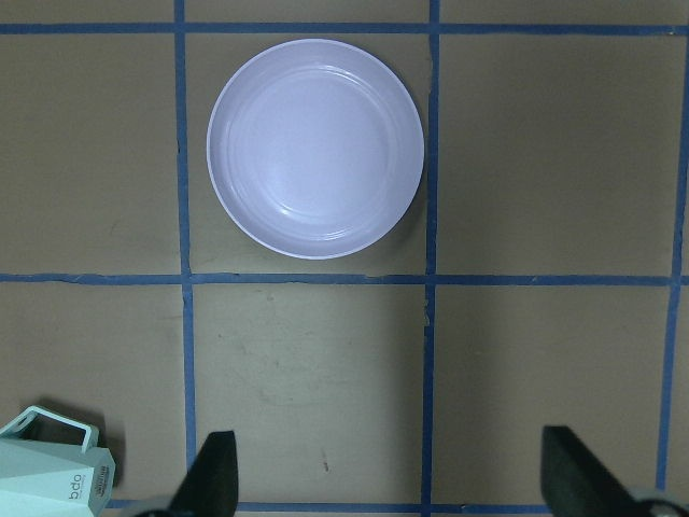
1. How much distance separates the camera from the blue tape grid at (180, 27)? Reply in plain English.
I'd say 19 inches.
2. Give me the width of the plate, please. Reply in plain English.
Approximately 8 inches.
3. Measure how far the plate at (314, 144) and the blue tape grid at (180, 27) are from each other. Reply in plain English.
approx 7 inches
